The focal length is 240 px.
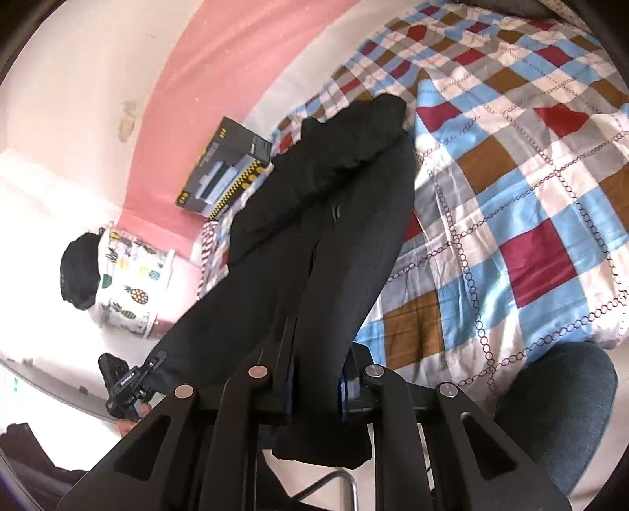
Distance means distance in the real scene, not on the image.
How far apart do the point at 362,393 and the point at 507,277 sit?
0.637ft

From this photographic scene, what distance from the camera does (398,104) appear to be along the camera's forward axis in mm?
350

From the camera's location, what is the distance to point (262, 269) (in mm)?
462

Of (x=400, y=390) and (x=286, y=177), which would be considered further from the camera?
(x=286, y=177)

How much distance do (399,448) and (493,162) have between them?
0.316 metres

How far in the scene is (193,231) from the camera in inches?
57.98

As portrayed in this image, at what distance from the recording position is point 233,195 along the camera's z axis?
979 mm

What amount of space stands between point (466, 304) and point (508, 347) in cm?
6.4

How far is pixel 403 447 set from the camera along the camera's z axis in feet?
0.143

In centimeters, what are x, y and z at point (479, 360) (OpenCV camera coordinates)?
(14.7, 8.5, 16.5)

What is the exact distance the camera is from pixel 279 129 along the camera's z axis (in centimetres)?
88.5

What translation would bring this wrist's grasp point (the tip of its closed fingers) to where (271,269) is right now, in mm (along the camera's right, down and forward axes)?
(-77, -27, 312)

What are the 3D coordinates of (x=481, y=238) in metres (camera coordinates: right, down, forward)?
(0.178, -0.028, 0.209)

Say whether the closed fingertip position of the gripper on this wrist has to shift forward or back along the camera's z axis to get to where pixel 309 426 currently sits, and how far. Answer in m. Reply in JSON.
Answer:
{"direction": "back", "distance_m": 0.053}

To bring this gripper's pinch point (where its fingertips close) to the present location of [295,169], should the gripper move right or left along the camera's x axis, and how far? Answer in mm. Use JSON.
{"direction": "left", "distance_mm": 35}

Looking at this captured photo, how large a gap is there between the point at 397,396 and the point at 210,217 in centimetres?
117.3

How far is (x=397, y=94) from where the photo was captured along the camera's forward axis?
0.432 metres

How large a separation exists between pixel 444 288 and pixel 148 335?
1371mm

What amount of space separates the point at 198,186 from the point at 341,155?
75.7 centimetres

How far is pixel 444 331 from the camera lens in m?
0.207

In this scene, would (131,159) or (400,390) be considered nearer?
(400,390)

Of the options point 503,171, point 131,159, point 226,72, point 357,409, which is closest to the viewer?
point 357,409

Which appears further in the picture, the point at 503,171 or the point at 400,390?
the point at 503,171

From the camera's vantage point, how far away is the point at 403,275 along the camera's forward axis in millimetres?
278

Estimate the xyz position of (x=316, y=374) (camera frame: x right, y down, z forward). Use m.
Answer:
(0.001, 0.040, 0.082)

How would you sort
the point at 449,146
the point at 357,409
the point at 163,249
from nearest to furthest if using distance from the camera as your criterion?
the point at 357,409 → the point at 449,146 → the point at 163,249

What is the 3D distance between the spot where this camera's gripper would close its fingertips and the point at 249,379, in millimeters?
61
